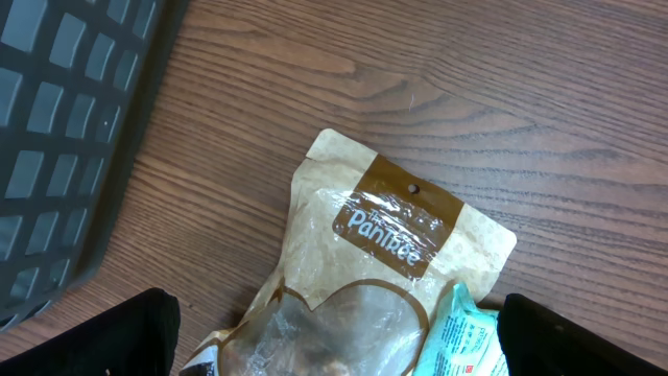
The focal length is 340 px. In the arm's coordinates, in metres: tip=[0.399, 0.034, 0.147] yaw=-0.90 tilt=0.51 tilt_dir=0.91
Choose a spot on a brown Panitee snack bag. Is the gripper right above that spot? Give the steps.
Brown Panitee snack bag: pixel (388, 240)
Going straight down, the gripper lands at: (358, 248)
Offset right in the image ≈ 0.019 m
Offset up in the image ≈ 0.005 m
Image right, in the arm's axes = (cos(yaw), sin(yaw)) = (cos(-0.90), sin(-0.90)) = (0.622, -0.783)
Image up, in the arm's axes = (-sin(yaw), cos(yaw)) = (0.783, 0.622)
Move = offset right * image right + offset up * image up = 0.019 * (0.622, -0.783) + 0.005 * (0.783, 0.622) = (0.016, -0.012) m
Target = tip + move = (0.399, 0.034) + (0.016, -0.012) = (0.415, 0.022) m
Distance to move = sqrt(0.016^2 + (-0.012)^2) = 0.02000 m
Lined up (within 0.02 m)? 0.02000 >= 0.02, so no
